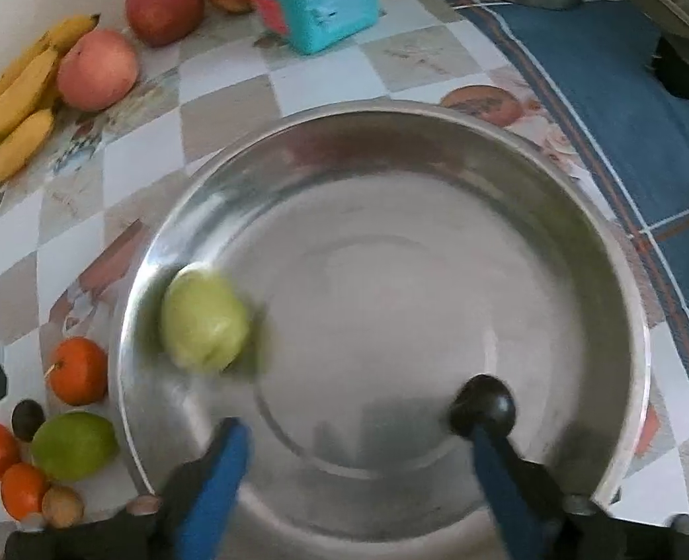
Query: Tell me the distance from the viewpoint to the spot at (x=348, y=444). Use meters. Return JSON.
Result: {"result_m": 0.170}
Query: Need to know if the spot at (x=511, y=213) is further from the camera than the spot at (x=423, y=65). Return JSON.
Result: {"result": false}
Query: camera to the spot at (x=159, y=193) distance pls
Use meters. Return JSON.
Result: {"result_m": 0.235}
